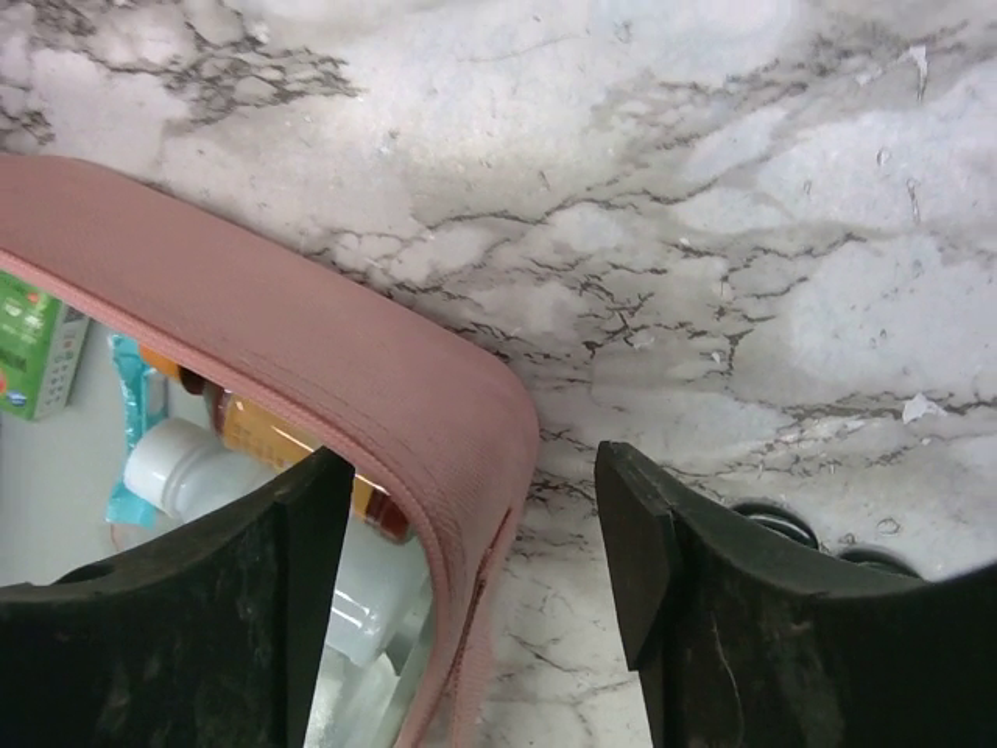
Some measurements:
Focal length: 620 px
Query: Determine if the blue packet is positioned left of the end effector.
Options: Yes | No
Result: Yes
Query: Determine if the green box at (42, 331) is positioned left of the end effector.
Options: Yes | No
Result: Yes
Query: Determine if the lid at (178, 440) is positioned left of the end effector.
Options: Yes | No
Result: Yes
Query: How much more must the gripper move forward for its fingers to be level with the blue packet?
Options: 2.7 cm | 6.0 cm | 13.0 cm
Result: 6.0 cm
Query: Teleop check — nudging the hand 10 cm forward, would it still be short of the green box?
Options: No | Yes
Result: No
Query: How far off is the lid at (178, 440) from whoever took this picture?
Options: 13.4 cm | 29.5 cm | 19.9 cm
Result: 19.9 cm
